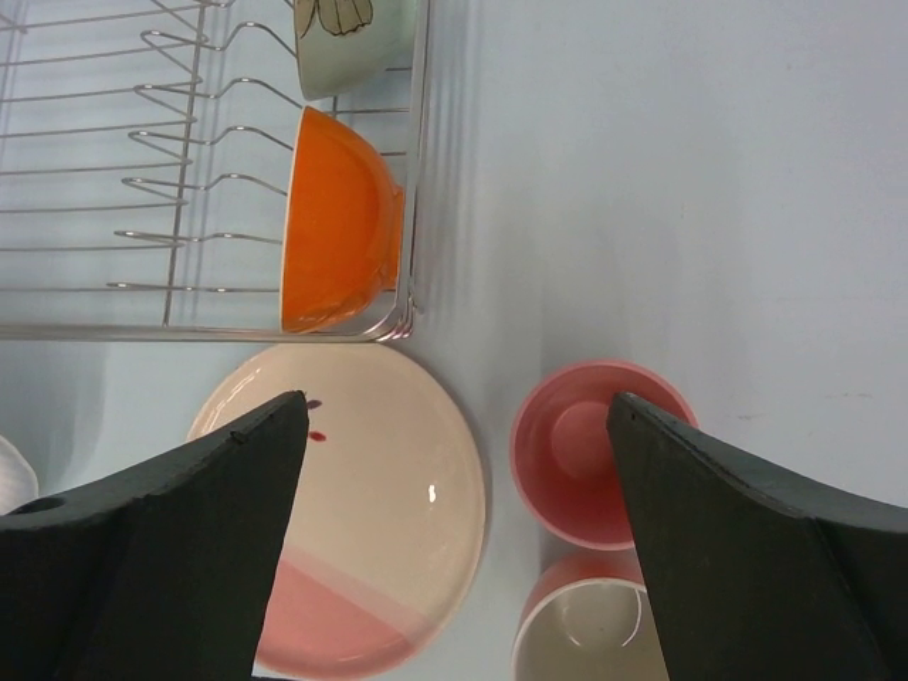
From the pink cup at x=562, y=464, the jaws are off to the left as seen in the photo.
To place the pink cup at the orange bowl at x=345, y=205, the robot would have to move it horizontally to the left in the image.
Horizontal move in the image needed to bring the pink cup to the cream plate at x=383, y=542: left.
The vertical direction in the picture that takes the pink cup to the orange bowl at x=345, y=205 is up.
